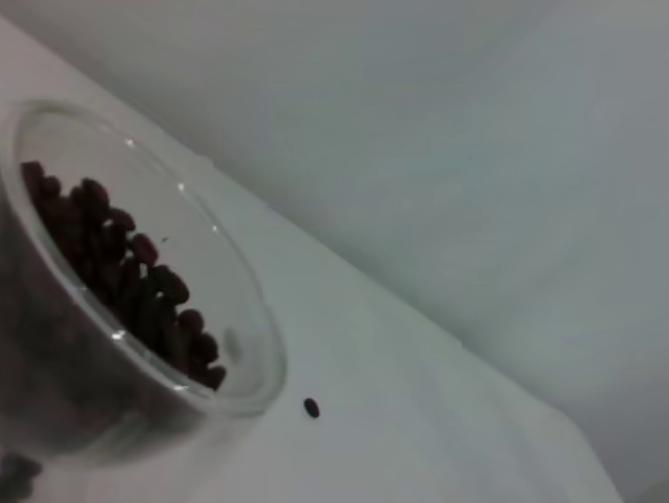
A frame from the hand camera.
Input: The spot at 570,161 — depth?
Output: 63.8 cm
Input: Tell me the distance between the camera and the spot at 181,386.
Output: 19.8 cm
Input: Guess how far the spot at 624,13 is from the lens.
Output: 55.5 cm
Input: The spot at 293,397 and the spot at 570,228: which is further from the camera?
Output: The spot at 570,228
